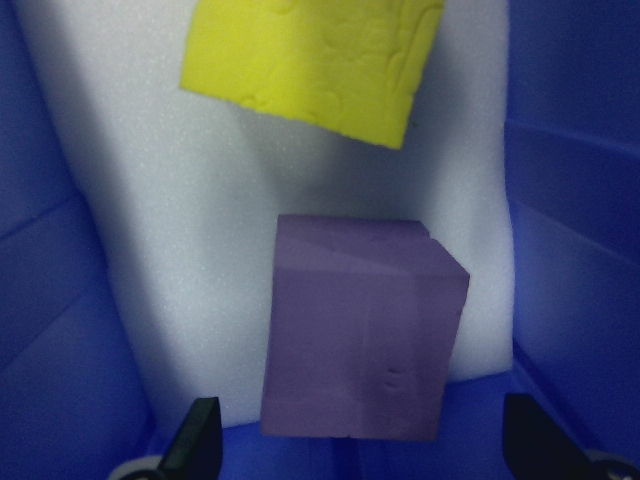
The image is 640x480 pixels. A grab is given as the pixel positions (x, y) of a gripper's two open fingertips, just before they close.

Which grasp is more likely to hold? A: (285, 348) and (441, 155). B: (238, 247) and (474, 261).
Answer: B

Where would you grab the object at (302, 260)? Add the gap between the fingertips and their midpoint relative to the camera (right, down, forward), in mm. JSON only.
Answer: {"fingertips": [[231, 303], [463, 315]], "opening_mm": 87, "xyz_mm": [10, 25, 170]}

